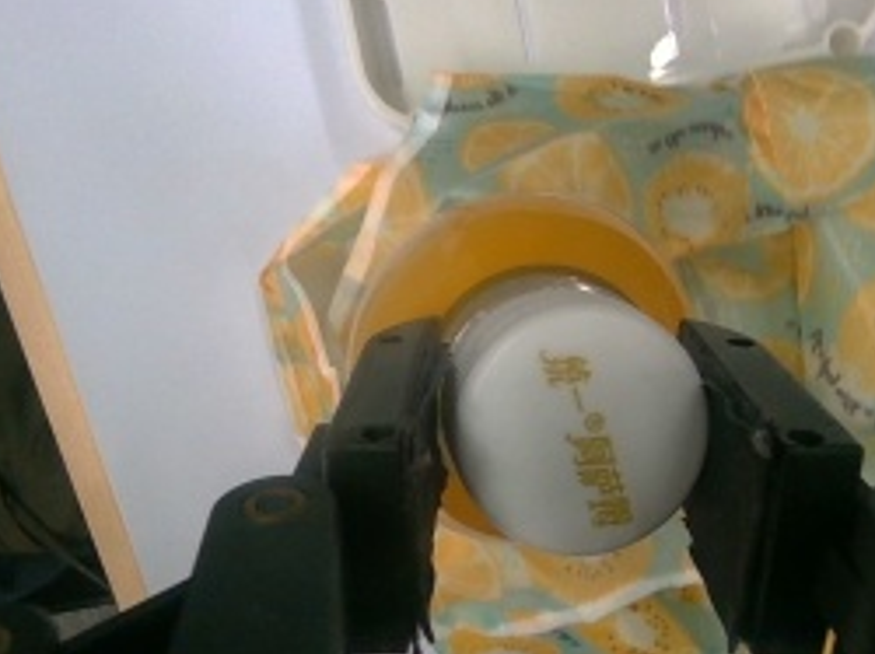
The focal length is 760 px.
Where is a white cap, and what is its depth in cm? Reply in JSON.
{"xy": [579, 421], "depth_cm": 9.0}
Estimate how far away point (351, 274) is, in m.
0.28
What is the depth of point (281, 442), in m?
0.32
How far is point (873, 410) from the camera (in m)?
0.27
